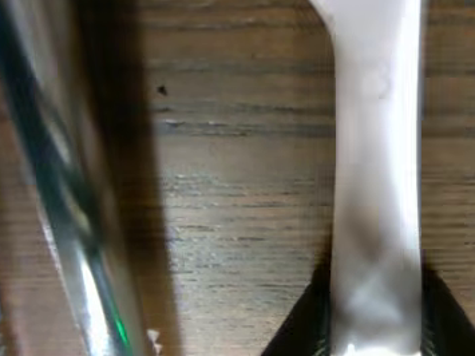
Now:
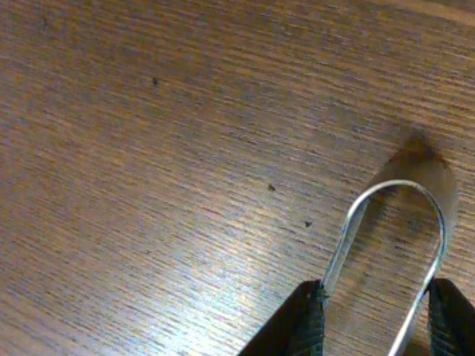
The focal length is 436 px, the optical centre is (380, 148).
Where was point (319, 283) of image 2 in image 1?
on the gripper
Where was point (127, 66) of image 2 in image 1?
out of view
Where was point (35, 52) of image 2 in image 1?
out of view
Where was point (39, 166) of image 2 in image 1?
out of view
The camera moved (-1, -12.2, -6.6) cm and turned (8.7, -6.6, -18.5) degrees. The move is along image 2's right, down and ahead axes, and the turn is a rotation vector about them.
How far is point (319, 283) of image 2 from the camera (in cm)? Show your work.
Match in image 1: it moves with the camera, so can't triangulate
Depth ~ 9.2 cm
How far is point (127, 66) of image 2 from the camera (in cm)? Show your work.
Match in image 1: out of view, so can't triangulate
Depth ~ 11.3 cm
